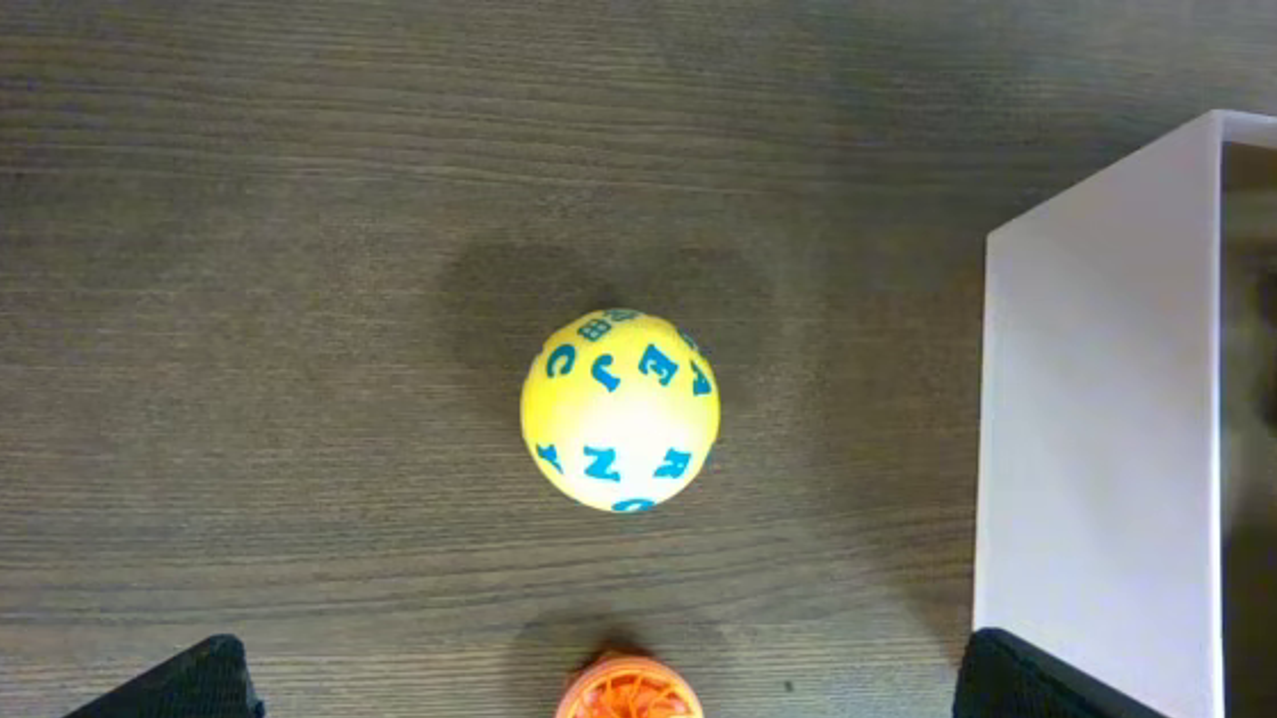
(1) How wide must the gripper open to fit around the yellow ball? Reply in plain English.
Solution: It measures about 6.2 cm.
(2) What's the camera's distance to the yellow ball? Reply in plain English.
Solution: I'd estimate 22.0 cm.
